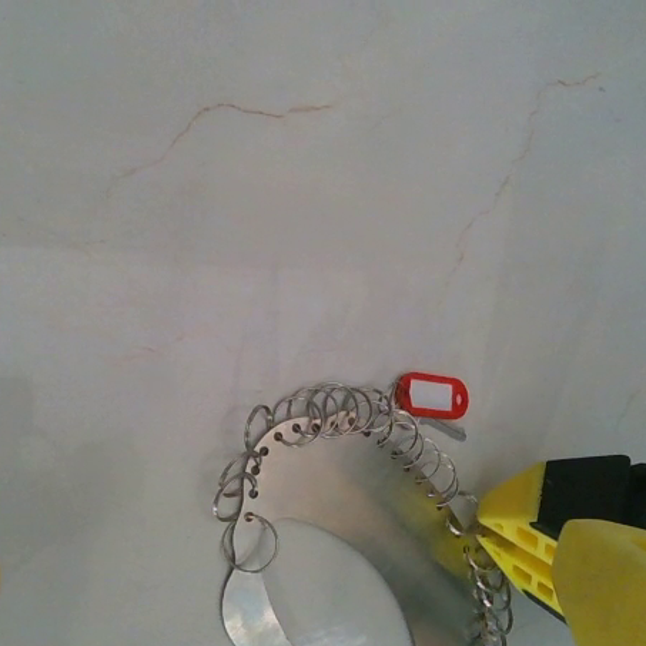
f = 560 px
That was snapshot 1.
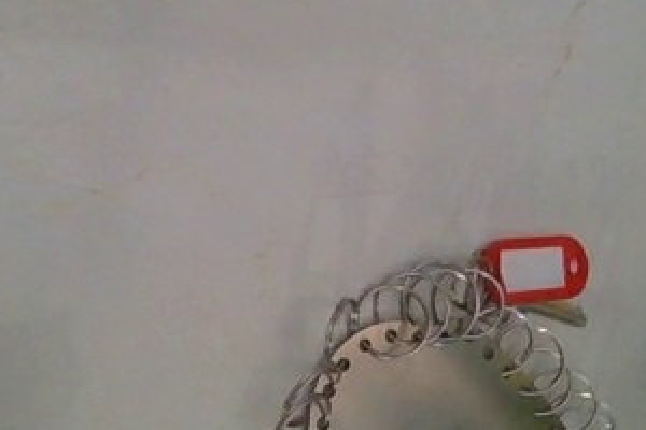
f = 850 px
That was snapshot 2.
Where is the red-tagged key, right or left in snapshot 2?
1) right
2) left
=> 1)
